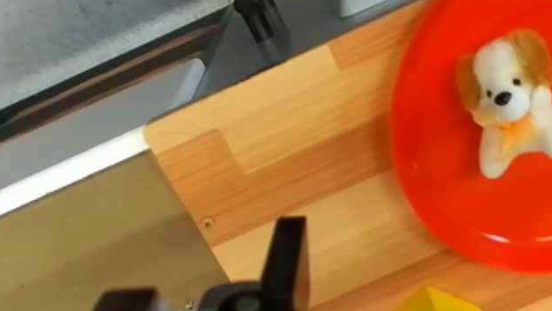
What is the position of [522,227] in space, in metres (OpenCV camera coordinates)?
(0.134, 0.040, 0.338)

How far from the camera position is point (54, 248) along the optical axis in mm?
463

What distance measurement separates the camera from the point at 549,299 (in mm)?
367

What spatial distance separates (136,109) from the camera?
40.9 centimetres

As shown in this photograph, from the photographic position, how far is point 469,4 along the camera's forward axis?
30.1 cm

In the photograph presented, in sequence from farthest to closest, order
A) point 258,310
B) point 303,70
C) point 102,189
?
1. point 102,189
2. point 303,70
3. point 258,310

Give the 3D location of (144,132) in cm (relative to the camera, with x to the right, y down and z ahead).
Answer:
(-6.5, -1.1, 34.1)

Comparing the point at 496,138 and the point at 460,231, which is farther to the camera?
the point at 460,231

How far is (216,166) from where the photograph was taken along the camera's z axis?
346 mm

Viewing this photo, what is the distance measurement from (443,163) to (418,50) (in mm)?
61

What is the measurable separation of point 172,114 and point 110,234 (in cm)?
15.4

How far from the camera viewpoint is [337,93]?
33.1 cm

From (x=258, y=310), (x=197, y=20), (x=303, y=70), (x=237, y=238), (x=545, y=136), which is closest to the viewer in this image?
(x=258, y=310)

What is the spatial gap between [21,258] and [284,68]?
0.817ft

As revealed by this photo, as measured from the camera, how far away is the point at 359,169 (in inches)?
13.52

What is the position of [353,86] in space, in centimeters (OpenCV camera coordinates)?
(4.0, -3.5, 32.9)

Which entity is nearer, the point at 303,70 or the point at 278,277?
the point at 278,277

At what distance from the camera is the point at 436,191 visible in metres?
0.335

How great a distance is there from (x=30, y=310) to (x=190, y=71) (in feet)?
0.676

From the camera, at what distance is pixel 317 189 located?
13.75 inches

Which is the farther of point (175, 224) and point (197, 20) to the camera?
point (197, 20)

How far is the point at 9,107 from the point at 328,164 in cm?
64.8

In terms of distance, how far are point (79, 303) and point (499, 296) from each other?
0.296 meters
